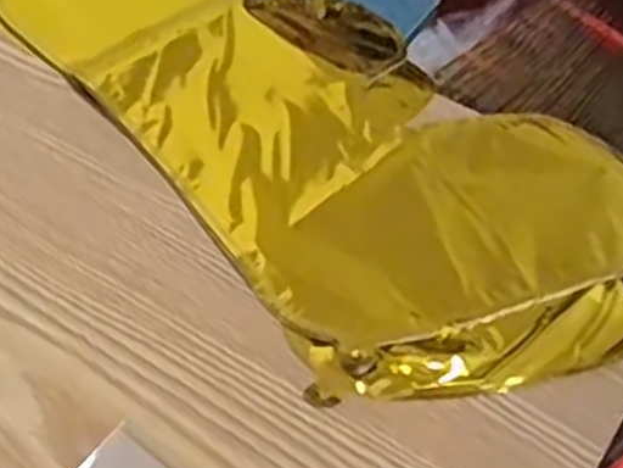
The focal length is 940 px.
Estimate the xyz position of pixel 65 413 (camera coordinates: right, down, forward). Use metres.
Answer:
(-0.106, 0.077, 0.400)

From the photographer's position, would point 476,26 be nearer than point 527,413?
No

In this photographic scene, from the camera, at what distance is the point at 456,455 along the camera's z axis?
40.4 centimetres

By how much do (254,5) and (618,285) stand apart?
267 millimetres

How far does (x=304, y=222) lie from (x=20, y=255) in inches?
5.50

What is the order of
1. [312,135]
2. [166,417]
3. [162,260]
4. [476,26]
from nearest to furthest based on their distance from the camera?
[166,417] < [162,260] < [312,135] < [476,26]

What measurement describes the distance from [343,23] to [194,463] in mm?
300

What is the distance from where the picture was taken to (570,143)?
0.524 m

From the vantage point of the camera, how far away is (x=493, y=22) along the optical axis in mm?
947

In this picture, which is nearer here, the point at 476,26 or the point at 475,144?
the point at 475,144

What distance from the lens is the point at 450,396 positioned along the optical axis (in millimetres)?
421

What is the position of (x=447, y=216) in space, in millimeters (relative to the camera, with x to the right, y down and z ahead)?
(67, -9, 470)

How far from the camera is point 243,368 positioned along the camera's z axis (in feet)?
1.383

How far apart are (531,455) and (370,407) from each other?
0.070 metres

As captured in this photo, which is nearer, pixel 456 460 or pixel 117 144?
pixel 456 460

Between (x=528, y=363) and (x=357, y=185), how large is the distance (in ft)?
0.392

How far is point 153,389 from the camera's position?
410mm

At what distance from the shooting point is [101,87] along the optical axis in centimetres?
50.9

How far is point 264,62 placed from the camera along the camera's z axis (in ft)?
1.751

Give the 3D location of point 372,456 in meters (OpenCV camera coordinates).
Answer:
(0.026, 0.094, 0.401)

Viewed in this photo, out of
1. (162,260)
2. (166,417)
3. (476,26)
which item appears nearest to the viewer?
(166,417)

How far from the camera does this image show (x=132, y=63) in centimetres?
51.5

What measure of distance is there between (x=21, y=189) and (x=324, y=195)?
0.507 ft
